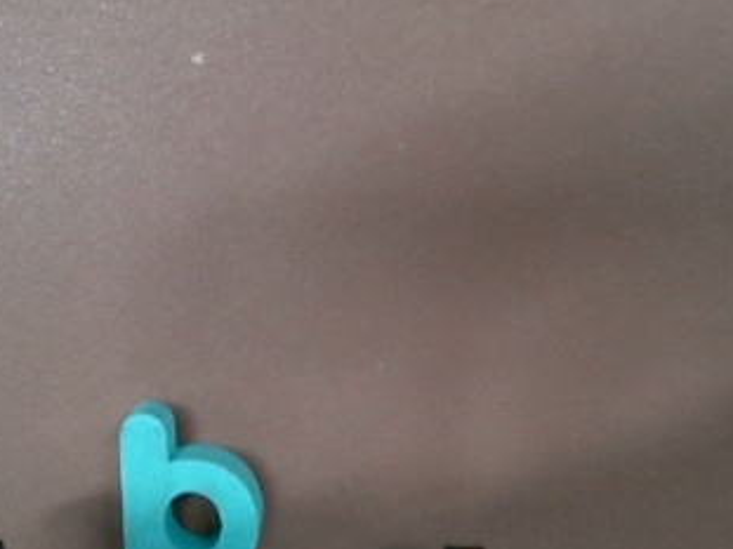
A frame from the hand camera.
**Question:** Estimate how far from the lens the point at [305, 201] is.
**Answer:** I'd estimate 15.9 centimetres.

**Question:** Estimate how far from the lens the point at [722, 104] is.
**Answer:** I'd estimate 15.5 centimetres.

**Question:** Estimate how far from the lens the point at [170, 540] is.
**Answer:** I'd estimate 16.4 centimetres.

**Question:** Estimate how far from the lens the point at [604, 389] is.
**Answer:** I'd estimate 16.3 centimetres.

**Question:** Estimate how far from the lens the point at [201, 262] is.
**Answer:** I'd estimate 16.2 centimetres.

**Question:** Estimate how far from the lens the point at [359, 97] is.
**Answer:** I'd estimate 15.7 centimetres.

